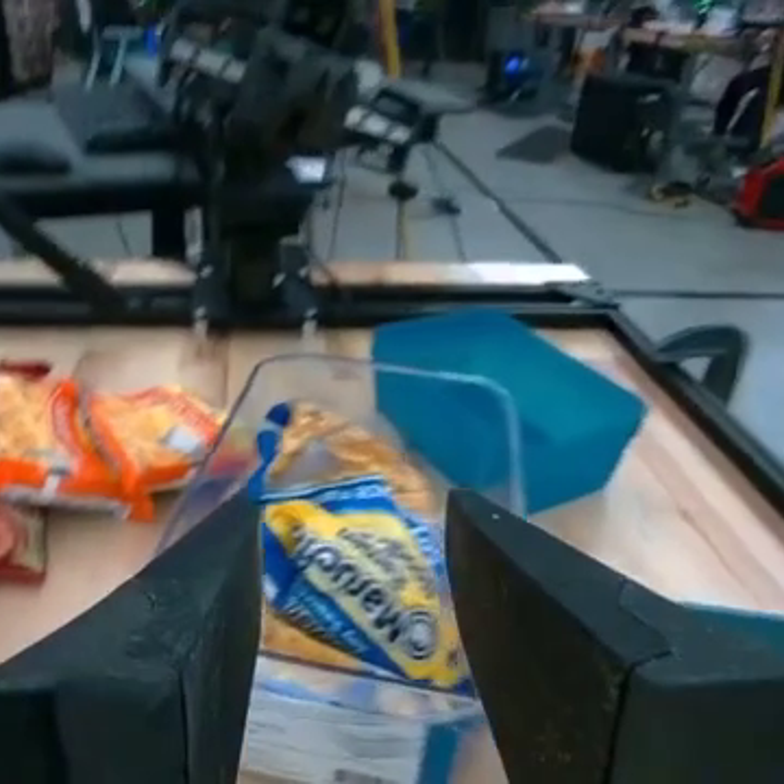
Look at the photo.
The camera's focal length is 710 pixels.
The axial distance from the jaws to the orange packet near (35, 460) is 29 cm.
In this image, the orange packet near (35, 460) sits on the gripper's left.
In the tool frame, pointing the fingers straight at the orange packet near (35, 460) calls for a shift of 17 cm left and 13 cm down.
